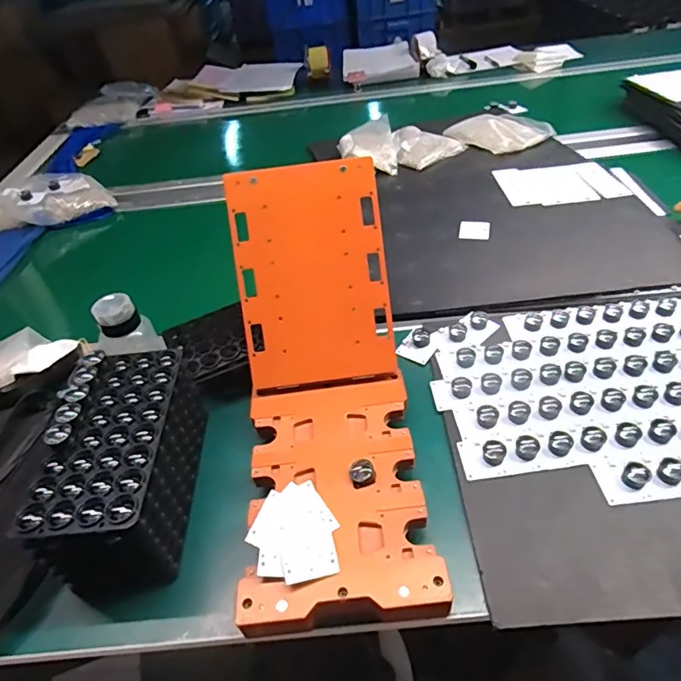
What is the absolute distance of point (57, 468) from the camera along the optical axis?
1.325 ft

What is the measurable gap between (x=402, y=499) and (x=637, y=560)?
0.660 ft

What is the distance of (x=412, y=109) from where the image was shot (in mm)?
1452

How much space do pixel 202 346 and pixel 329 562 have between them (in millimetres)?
290

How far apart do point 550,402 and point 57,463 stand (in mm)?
473

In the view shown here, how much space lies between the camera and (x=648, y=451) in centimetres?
47.1

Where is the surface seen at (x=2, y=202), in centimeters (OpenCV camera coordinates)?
(-67.0, -27.3, 95.5)

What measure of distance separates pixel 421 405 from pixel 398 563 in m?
0.189

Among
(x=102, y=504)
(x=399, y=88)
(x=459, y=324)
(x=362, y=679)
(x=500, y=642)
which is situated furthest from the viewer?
(x=399, y=88)

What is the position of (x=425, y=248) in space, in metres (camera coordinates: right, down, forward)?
(0.132, -0.143, 0.749)

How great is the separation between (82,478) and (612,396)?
1.688 feet

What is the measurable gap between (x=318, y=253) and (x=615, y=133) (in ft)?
2.817

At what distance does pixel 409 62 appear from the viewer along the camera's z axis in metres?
1.453

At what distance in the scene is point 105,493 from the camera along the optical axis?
1.262 ft

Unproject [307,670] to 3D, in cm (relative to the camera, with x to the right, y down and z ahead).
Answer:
(-3.5, 35.2, 51.4)

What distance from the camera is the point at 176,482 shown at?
0.462 metres

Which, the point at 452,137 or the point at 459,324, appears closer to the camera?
the point at 459,324

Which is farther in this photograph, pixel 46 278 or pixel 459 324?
pixel 46 278

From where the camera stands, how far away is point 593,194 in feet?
2.615

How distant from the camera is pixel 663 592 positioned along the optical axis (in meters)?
0.386

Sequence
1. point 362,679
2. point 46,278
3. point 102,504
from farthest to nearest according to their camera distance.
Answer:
1. point 46,278
2. point 362,679
3. point 102,504

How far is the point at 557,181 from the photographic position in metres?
0.840
